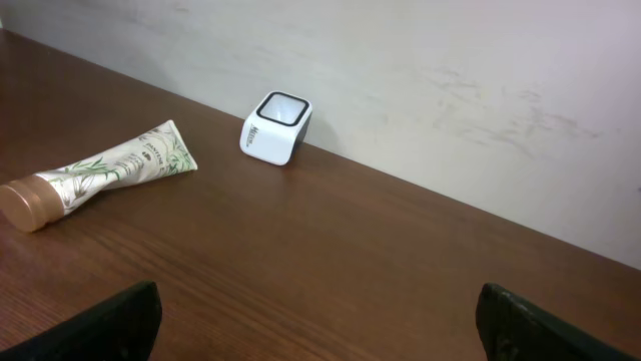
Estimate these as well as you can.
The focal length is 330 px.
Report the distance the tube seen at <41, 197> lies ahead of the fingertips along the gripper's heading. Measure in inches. About 7.3 inches
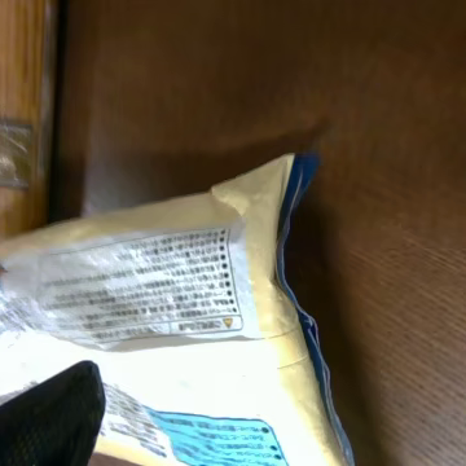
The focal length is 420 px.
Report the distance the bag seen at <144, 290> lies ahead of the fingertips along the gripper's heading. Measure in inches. About 2.1 inches
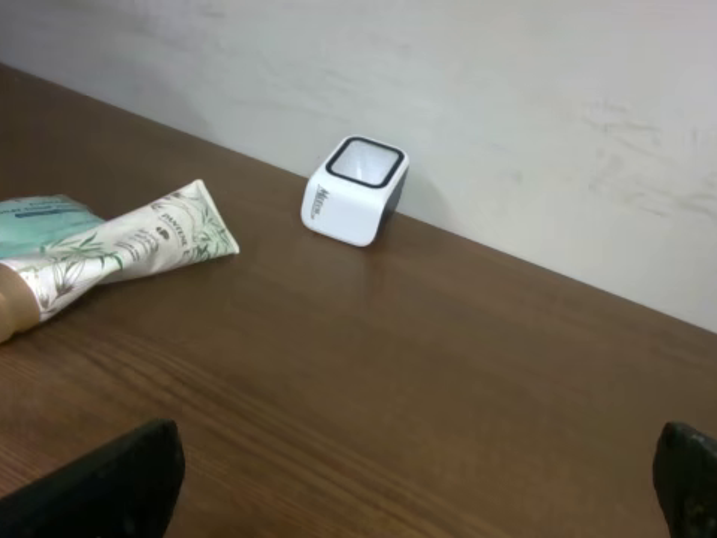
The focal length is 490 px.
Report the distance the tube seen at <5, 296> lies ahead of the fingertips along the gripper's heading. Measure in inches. About 7.3 inches
